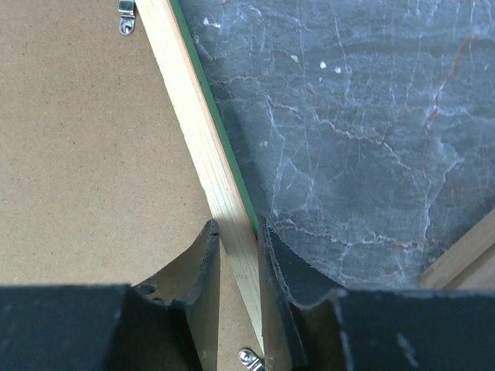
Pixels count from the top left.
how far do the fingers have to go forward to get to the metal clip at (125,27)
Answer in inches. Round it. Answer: Close to 3 inches.
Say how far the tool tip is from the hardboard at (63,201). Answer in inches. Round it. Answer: The gap is 3 inches.
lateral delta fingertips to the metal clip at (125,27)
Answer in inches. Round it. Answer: Approximately 2 inches to the left.
